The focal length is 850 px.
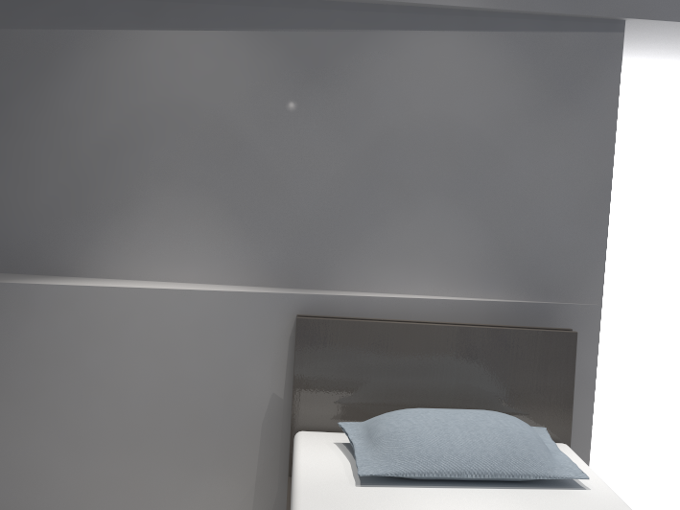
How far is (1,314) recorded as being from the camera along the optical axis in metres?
2.99

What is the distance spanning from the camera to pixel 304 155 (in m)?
3.25

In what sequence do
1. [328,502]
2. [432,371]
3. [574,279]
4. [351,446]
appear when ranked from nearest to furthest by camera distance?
[328,502]
[351,446]
[432,371]
[574,279]

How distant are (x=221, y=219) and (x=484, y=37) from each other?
1220 millimetres

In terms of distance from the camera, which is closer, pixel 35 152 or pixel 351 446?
pixel 351 446

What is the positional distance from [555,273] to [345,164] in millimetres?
923

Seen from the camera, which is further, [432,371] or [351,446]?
[432,371]

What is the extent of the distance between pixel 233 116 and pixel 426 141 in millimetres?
742

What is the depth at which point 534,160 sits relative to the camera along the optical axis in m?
3.28

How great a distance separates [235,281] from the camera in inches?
129

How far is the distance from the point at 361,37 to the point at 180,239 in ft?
3.38

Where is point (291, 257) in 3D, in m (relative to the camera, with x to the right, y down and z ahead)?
(-0.19, 0.01, 3.28)

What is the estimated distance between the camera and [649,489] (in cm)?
393

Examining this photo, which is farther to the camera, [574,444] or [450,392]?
[574,444]

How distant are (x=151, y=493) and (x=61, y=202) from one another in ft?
3.73

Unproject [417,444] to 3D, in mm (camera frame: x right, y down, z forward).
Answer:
(238, 580, 2612)

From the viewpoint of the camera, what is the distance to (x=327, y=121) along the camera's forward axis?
324cm

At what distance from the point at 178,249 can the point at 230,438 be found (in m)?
0.74

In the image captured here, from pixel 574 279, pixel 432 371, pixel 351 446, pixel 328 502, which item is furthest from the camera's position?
pixel 574 279

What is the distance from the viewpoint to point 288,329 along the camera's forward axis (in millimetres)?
3156

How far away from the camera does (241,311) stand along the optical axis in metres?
3.12

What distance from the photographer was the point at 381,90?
3237 millimetres

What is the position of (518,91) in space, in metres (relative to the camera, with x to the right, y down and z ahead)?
(0.68, -0.63, 3.26)
